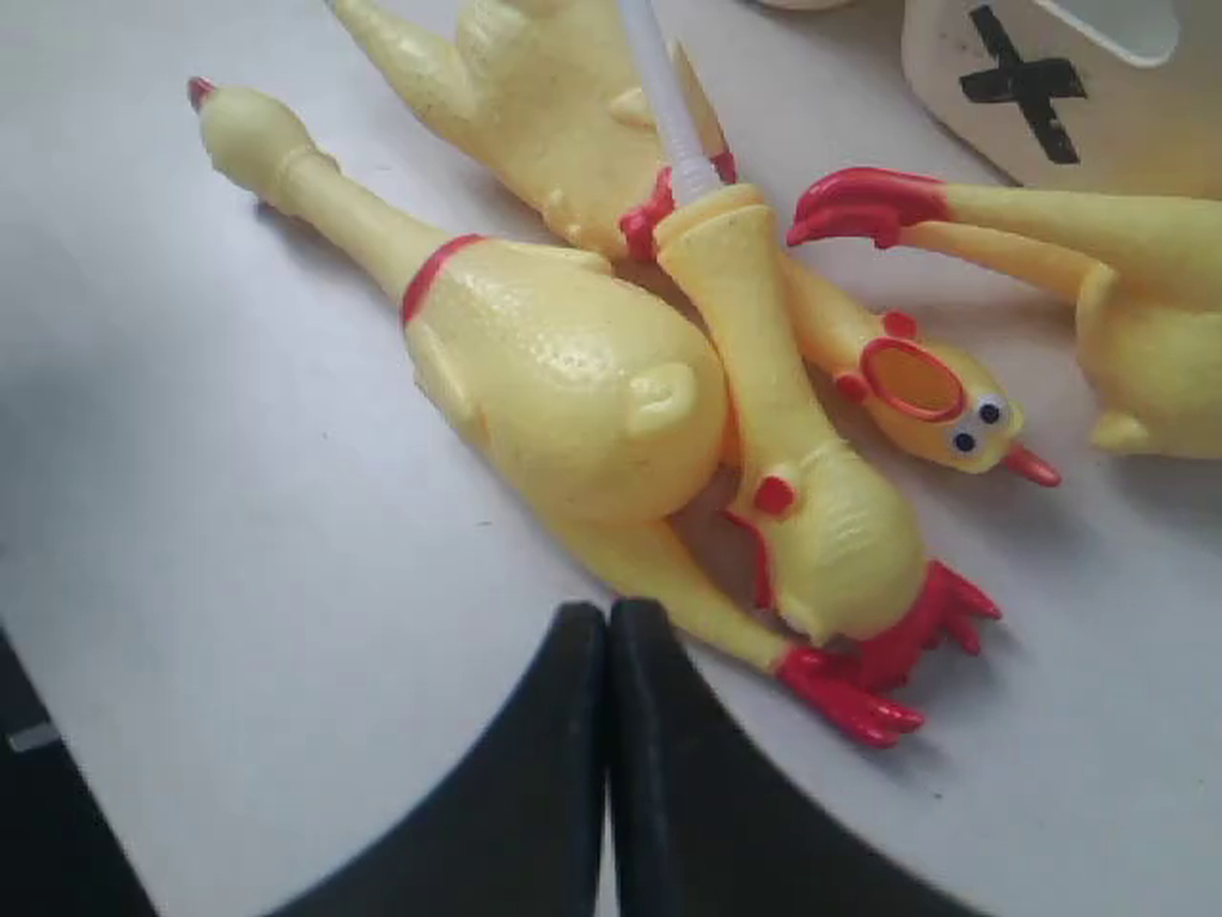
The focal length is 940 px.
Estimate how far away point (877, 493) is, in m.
0.291
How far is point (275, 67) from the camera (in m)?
0.454
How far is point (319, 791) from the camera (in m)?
0.324
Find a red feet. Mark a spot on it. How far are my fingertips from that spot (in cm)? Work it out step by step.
Where the fingertips would meet: at (603, 668), depth ~ 12.0 cm
Red feet: at (854, 201), depth ~ 29.5 cm
Forward = object depth - fingertip depth = 29.5 - 12.0 = 17.5 cm
Right of the fingertips ~ 7.8 cm
Down from the fingertips ~ -10.0 cm
Total distance = sqrt(forward**2 + right**2 + down**2) = sqrt(17.5**2 + 7.8**2 + (-10.0)**2) = 21.6 cm
